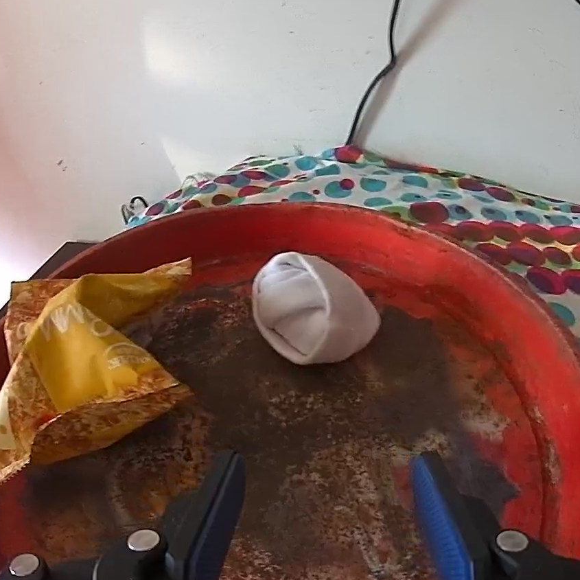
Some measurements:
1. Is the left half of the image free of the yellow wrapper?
No
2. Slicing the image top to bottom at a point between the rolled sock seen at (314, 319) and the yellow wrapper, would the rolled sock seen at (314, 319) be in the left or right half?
Right
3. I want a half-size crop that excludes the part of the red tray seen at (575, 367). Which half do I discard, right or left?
Right
